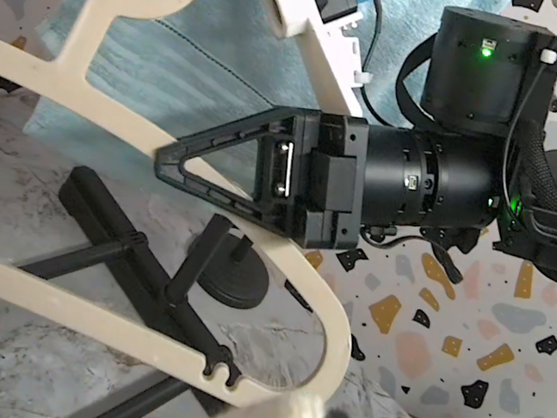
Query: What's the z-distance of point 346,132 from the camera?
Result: Looks like 0.290 metres.
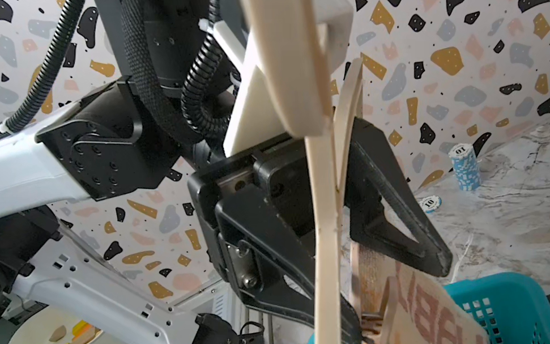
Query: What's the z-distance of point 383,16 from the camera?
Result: Looks like 0.655 metres.
